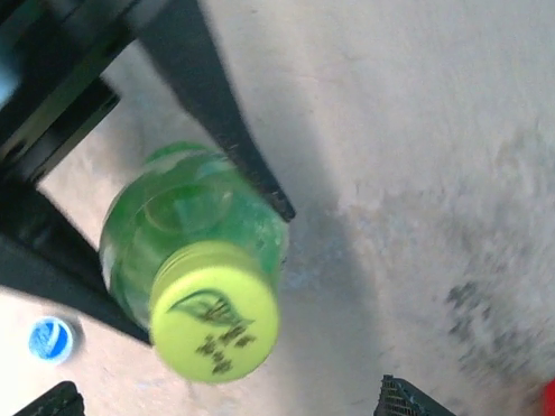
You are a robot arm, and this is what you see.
In this image, the farther of the green bottle and the blue cap at (53,334) from the gripper's fingertips is the blue cap.
Relative to the yellow-green cap at (213,301), the blue cap at (53,334) in camera depth is farther.
To place the blue cap at (53,334) at the yellow-green cap at (213,301), the robot would have to move it horizontally to the right in the image.
